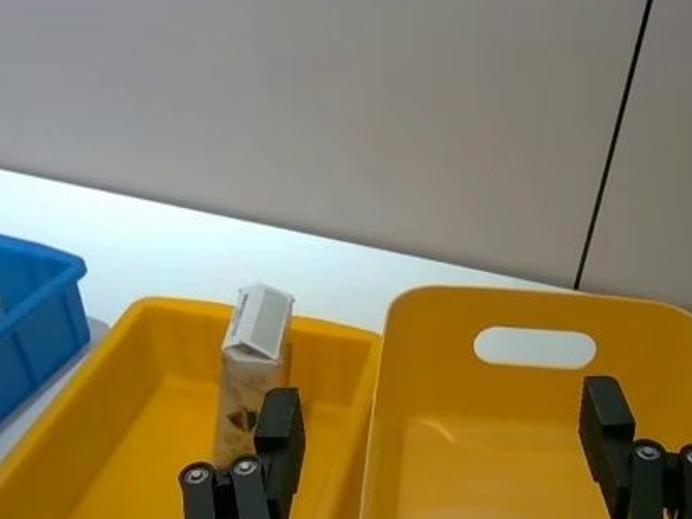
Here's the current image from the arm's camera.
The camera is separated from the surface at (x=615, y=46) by 43 cm.
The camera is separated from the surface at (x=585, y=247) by 53 cm.
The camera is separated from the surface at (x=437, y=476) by 41 cm.
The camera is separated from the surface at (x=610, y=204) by 50 cm.
